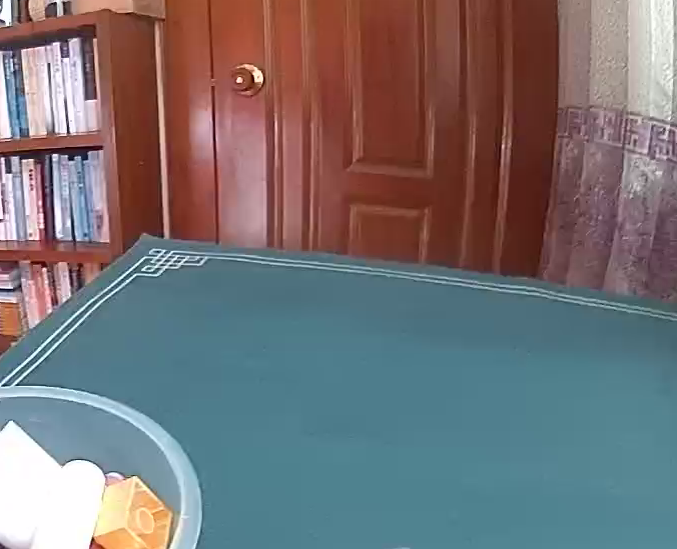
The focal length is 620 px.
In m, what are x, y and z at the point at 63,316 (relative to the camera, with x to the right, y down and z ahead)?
(-0.246, 0.034, 0.513)

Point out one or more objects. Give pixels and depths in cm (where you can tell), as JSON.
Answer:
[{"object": "clear bowl", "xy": [184, 528]}, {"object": "green mat", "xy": [374, 427], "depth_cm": 38.7}]

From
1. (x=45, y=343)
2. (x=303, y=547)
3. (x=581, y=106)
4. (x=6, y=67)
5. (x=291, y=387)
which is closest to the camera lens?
(x=303, y=547)

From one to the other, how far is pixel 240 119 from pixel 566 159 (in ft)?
2.369

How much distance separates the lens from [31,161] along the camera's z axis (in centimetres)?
123.3

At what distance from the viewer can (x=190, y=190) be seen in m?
1.368

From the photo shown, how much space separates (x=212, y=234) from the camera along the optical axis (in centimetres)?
139.0

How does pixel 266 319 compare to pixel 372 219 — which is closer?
pixel 266 319

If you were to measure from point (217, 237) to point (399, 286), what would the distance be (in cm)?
83.8

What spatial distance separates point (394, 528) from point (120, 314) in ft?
1.094

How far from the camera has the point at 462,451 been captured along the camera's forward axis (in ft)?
1.211

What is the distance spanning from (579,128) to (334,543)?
671 millimetres

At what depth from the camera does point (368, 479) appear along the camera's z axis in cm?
33.6

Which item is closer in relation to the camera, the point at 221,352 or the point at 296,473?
the point at 296,473

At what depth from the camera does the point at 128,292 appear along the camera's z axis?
1.873ft

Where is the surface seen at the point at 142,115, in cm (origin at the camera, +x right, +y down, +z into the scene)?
(-39.5, -35.0, 123.7)

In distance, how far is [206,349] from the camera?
18.47 inches

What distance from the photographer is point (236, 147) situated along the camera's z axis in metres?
1.322
